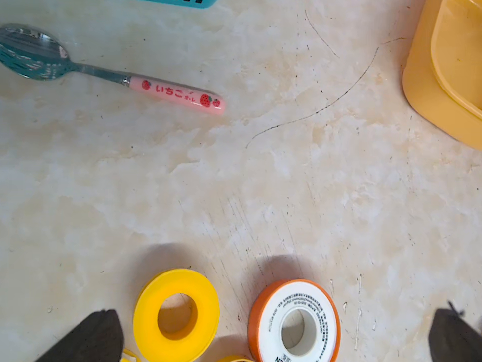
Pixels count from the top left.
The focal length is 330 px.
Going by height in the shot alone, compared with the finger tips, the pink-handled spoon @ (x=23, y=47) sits higher.
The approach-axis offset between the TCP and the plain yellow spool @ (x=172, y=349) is 7.6 cm.
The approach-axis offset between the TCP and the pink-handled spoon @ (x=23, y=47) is 18.0 cm.
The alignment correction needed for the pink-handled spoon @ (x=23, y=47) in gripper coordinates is 17.4 cm to the left and 3.8 cm up.
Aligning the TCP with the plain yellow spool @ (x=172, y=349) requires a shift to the left.
